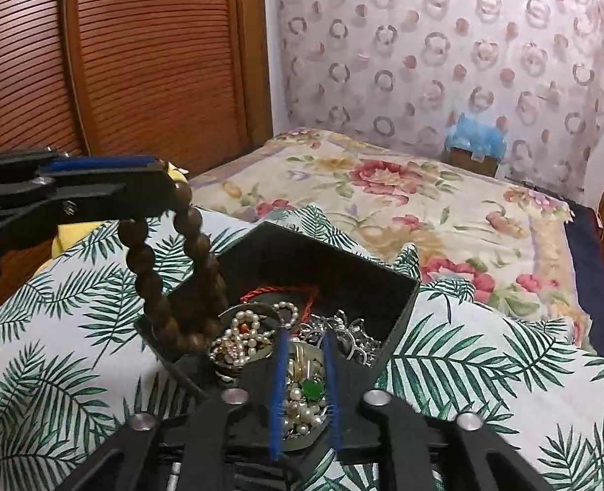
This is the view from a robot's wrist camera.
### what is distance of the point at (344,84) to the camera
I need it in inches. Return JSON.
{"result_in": 72.1}

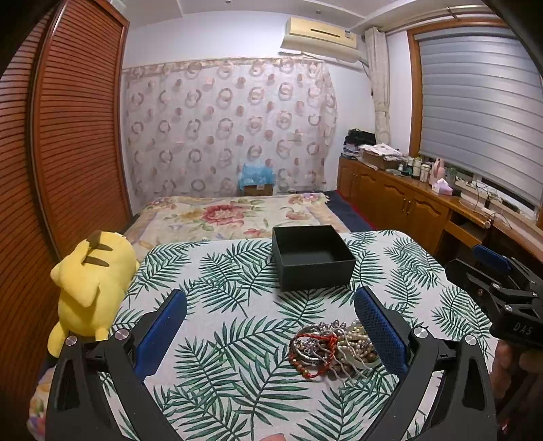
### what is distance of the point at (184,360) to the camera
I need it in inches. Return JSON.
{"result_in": 8.5}

